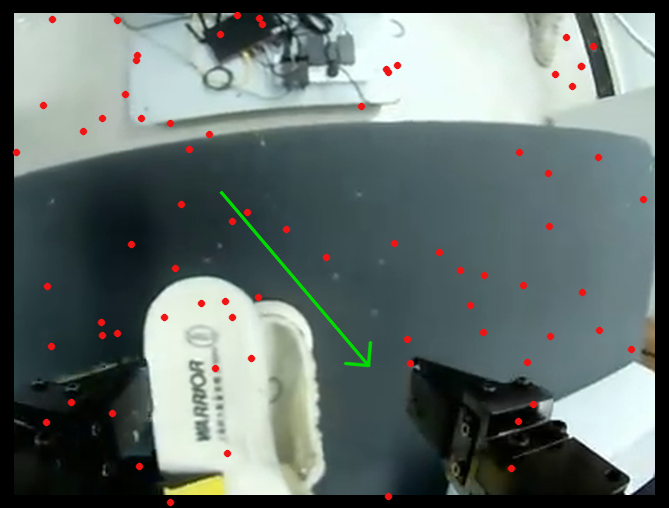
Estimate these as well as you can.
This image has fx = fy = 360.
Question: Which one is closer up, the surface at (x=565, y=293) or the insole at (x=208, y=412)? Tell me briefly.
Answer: The insole at (x=208, y=412).

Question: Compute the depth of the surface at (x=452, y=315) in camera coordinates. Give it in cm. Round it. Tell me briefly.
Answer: Estimated at 36cm.

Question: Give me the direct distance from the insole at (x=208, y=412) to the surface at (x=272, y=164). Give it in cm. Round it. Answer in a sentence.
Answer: I get 22cm.

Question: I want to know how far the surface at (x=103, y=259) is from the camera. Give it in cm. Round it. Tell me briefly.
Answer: Roughly 30cm.

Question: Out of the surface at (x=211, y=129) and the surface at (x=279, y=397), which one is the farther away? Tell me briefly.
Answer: The surface at (x=211, y=129).

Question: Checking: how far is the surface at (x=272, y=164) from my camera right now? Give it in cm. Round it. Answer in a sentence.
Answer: The camera is 31cm from the surface at (x=272, y=164).

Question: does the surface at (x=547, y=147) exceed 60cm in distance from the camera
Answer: no

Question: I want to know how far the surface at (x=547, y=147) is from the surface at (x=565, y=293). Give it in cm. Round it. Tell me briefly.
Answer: About 18cm, straight-line.

